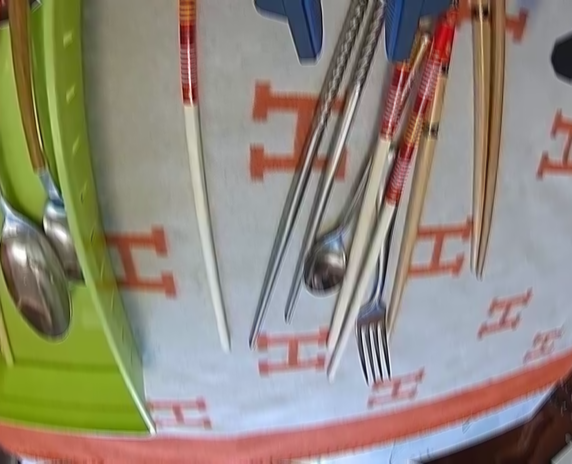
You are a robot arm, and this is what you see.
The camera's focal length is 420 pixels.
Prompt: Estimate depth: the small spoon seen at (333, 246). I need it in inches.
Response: 8.4 inches

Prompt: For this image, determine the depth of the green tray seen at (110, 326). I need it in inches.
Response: 6.5 inches

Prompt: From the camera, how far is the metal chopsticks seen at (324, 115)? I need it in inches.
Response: 6.8 inches

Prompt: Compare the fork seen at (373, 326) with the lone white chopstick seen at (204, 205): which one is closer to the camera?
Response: The lone white chopstick

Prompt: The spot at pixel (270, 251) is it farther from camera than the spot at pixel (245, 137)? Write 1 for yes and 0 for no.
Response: 1

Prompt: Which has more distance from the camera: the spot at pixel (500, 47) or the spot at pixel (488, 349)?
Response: The spot at pixel (488, 349)

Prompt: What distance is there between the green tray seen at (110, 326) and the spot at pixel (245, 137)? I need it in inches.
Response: 4.0 inches

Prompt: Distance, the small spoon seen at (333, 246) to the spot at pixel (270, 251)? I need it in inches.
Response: 1.3 inches

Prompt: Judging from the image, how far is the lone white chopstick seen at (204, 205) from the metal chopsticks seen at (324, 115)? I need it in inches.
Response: 2.6 inches

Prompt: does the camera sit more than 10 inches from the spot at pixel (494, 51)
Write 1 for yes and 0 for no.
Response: 0

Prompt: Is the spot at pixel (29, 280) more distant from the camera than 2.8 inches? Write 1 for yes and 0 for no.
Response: 1

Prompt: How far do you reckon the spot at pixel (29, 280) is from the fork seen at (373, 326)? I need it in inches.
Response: 8.1 inches

